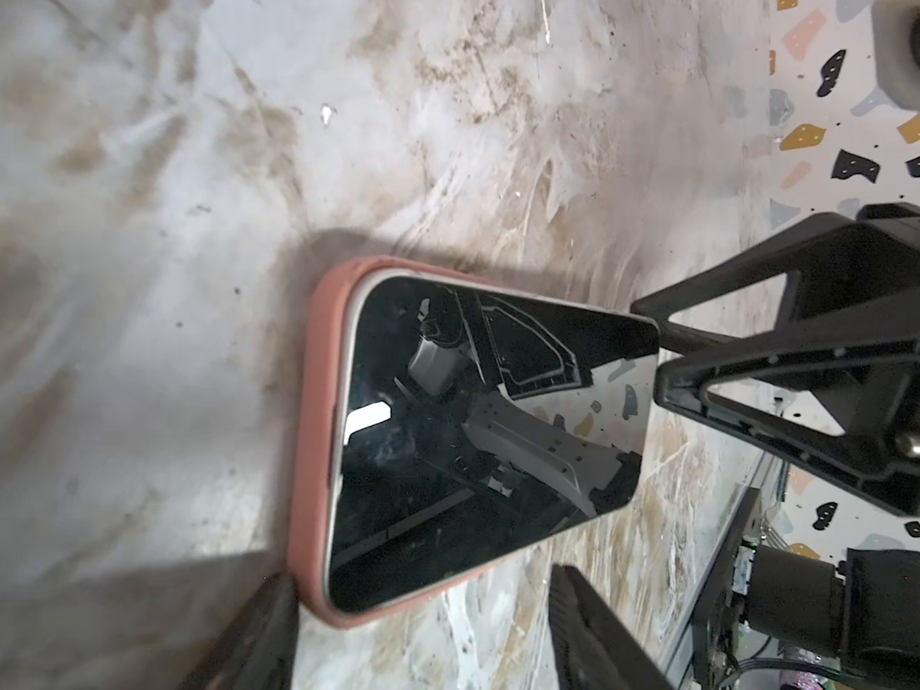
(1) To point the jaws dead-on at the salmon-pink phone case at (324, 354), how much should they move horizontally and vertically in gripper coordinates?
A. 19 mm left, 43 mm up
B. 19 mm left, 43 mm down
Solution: A.
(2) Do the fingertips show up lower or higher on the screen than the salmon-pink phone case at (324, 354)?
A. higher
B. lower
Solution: B.
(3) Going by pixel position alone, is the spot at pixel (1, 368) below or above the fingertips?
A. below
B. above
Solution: B.
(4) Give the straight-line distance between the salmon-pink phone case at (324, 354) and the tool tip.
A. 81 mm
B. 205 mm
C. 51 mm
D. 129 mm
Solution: C.
